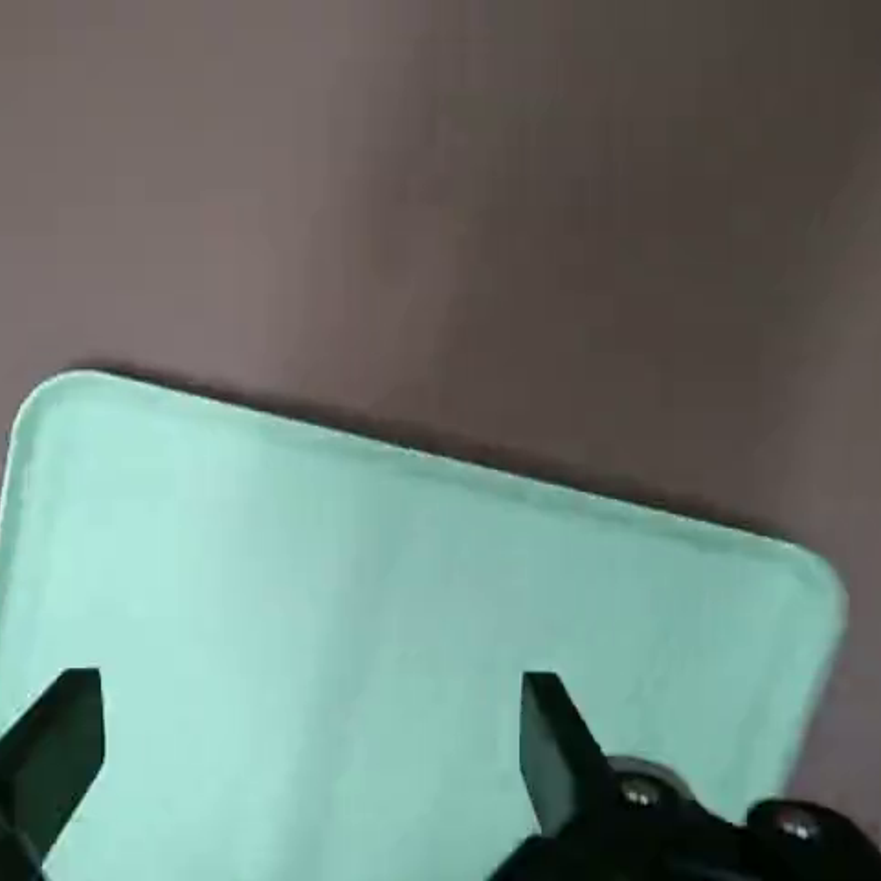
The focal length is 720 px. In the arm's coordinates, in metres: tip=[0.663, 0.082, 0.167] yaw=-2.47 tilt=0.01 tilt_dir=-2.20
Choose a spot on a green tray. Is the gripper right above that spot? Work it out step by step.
Green tray: at (311, 610)
Where the gripper would land: (338, 519)
Error right in the image ≈ -0.013 m
Error up in the image ≈ -0.042 m
Image right, in the arm's axes = (cos(yaw), sin(yaw)) = (cos(-2.47), sin(-2.47)) = (-0.783, -0.622)
Image up, in the arm's axes = (-sin(yaw), cos(yaw)) = (0.622, -0.783)
Move = error right × image right + error up × image up = -0.013 × (-0.783, -0.622) + (-0.042) × (0.622, -0.783) = (-0.016, 0.041) m
Goal = tip + move = (0.663, 0.082) + (-0.016, 0.041) = (0.647, 0.123) m
Distance to move = √((-0.016)² + 0.041²) = 0.044 m
Lined up (within 0.02 m)? 0.044 ≥ 0.02, so no
